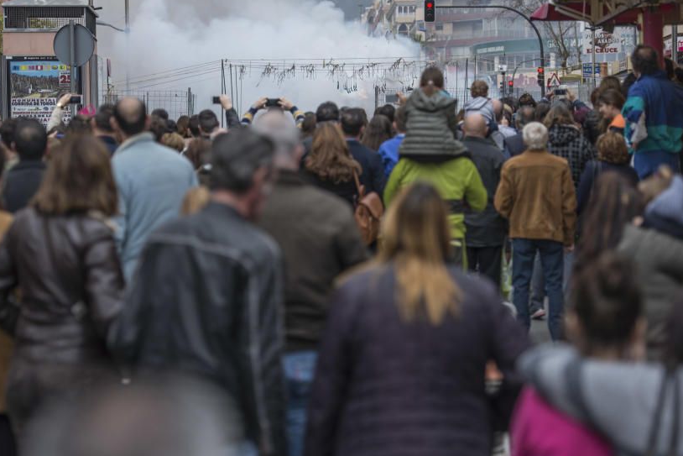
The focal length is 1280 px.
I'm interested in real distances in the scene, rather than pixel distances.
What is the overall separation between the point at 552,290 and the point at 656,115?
170 cm

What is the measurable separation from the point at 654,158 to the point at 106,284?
6381 millimetres

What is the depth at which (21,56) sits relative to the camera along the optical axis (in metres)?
24.8

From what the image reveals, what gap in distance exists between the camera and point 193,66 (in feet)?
191

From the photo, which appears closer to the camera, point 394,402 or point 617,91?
point 394,402

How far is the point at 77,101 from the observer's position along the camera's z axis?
14.1 m

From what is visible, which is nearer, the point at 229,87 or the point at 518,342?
the point at 518,342

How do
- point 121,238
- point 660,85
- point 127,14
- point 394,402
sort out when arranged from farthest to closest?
point 127,14
point 660,85
point 121,238
point 394,402

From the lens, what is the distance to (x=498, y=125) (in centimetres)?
1352

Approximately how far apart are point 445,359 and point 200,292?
788 millimetres

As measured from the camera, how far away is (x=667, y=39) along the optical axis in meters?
37.6

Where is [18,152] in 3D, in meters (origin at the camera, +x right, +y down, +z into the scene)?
(-1.73, -0.40, 6.81)

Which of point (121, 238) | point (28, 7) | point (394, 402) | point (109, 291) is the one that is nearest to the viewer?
point (394, 402)

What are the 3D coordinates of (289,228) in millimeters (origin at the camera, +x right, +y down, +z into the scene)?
(-195, 0, 4744)

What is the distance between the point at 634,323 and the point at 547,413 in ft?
1.16

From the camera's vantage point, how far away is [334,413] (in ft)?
12.5

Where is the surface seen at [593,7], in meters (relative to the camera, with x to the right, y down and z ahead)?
(3.14, -2.75, 15.97)

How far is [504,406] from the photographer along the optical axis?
4.17 m

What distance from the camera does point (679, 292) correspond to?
4.62m

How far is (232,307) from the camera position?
3956 mm

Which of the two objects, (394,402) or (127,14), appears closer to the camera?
(394,402)

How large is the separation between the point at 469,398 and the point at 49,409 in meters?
1.64

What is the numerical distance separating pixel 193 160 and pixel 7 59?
53.3 ft
